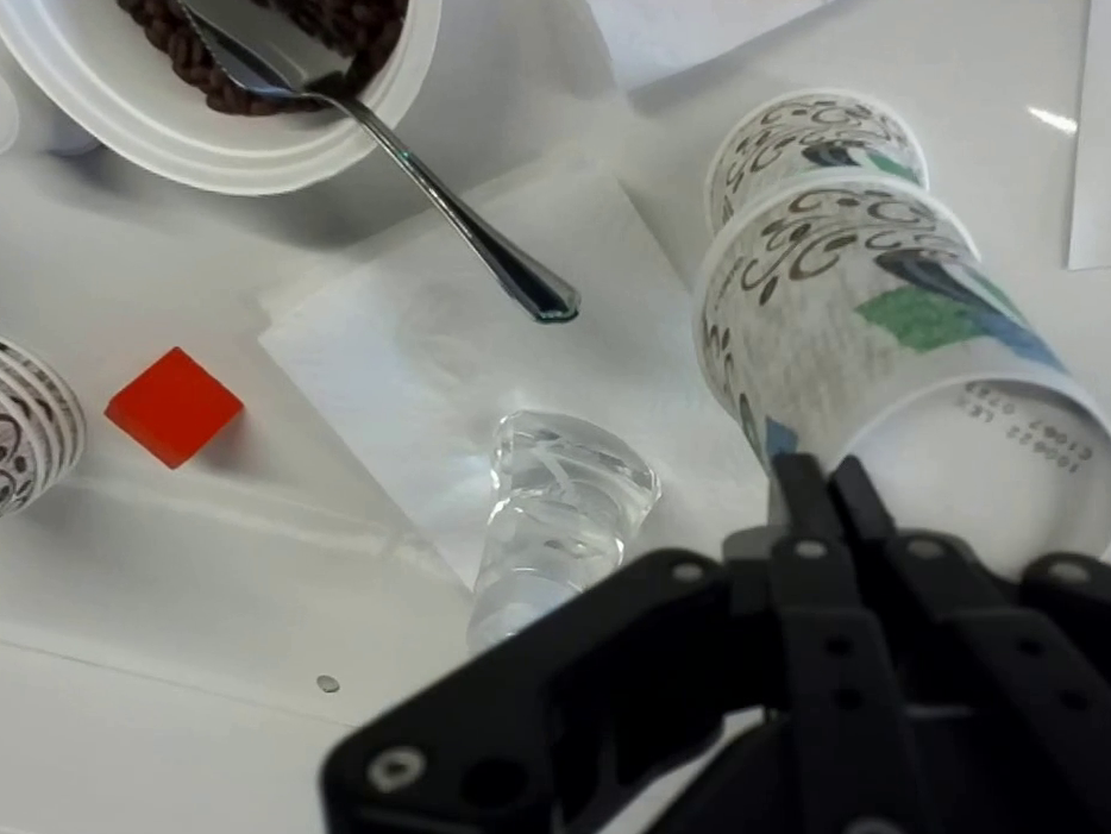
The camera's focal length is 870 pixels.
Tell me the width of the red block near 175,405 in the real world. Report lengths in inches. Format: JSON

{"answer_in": 1.7}

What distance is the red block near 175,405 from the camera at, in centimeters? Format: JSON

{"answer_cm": 39.7}

